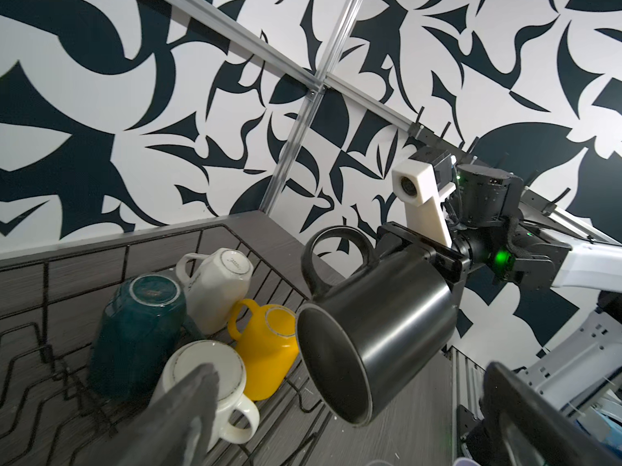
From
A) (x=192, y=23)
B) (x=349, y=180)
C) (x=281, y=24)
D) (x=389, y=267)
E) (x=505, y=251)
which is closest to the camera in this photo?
(x=389, y=267)

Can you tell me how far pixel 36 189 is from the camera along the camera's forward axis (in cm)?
46.9

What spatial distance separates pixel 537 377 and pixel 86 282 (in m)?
0.720

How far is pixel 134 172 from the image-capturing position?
0.571m

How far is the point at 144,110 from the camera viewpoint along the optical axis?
1.707 ft

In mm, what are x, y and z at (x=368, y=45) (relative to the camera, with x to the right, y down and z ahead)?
(169, -506, 757)

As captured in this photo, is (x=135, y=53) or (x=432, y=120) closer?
(x=135, y=53)

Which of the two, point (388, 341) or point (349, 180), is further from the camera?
point (349, 180)

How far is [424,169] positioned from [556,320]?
2.399 ft

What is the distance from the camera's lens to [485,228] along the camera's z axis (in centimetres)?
29.9

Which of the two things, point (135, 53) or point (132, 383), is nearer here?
point (132, 383)

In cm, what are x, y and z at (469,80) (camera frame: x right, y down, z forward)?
(40.9, -36.9, 64.8)

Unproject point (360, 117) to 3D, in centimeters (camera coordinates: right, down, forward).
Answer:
(15.1, -32.6, 79.8)

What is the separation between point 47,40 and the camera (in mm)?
386

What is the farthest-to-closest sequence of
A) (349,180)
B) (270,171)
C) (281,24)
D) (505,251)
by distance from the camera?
1. (270,171)
2. (349,180)
3. (281,24)
4. (505,251)

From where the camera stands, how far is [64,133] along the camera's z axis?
0.455 meters

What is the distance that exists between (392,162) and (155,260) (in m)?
0.620

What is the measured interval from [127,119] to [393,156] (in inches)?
24.07

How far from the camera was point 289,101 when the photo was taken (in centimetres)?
80.2

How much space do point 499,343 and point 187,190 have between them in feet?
2.949

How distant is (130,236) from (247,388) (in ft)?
1.280

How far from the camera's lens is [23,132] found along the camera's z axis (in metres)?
0.421

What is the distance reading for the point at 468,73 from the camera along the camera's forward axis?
0.646 metres
